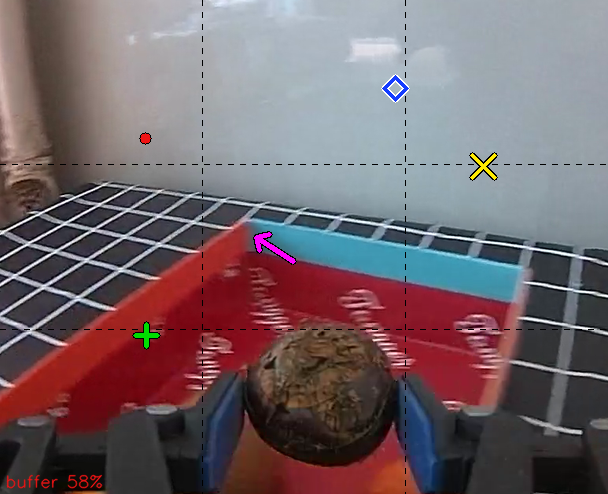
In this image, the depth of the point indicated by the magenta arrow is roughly 13.9 in.
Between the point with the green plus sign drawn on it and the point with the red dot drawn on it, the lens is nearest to the point with the green plus sign drawn on it.
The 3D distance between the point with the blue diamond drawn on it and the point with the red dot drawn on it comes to 11.7 in.
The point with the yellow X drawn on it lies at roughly 18.8 in from the camera.
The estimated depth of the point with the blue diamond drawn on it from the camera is 19.2 in.
